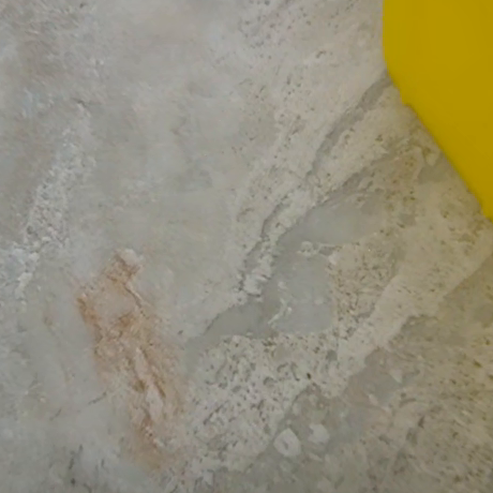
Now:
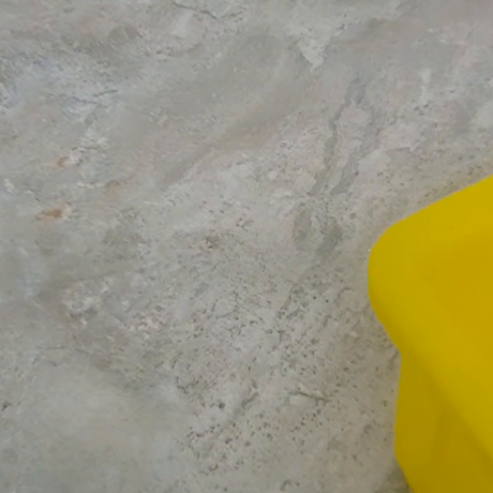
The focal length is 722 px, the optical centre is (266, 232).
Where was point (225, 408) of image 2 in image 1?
[270, 5]
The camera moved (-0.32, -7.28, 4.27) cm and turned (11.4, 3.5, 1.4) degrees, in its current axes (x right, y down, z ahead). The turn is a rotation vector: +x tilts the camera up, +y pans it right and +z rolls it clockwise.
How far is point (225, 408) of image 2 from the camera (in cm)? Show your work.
Match in image 1: (270, 5)
Lens distortion: small, but non-square pixels can throw off triangulation
Depth: about 21.8 cm
